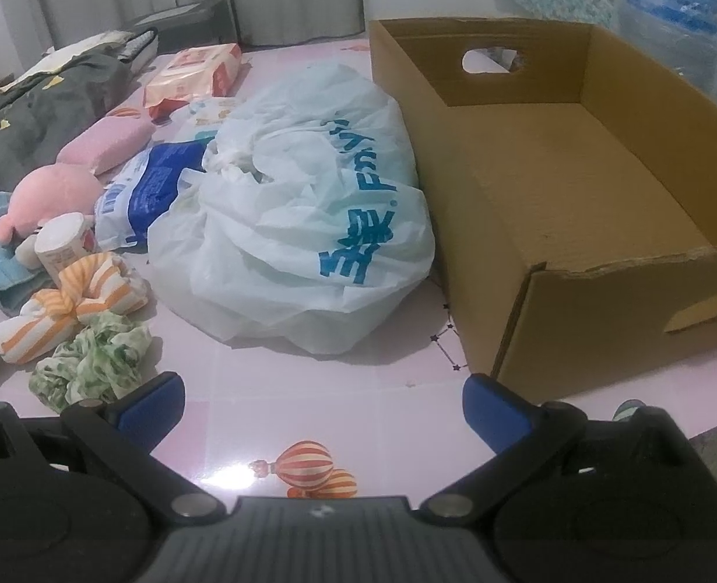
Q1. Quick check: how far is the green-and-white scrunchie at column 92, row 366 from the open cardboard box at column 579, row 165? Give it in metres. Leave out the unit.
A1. 0.471

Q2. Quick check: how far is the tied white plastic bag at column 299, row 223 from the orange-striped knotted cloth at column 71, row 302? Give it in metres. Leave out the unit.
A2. 0.190

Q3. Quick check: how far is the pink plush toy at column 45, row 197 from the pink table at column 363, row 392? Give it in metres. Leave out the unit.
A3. 0.325

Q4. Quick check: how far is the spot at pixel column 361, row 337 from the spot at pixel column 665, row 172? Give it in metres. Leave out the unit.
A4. 0.372

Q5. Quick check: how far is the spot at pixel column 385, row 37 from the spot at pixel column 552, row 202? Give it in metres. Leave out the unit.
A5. 0.216

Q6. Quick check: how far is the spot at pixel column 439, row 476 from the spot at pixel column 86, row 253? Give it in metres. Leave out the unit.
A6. 0.303

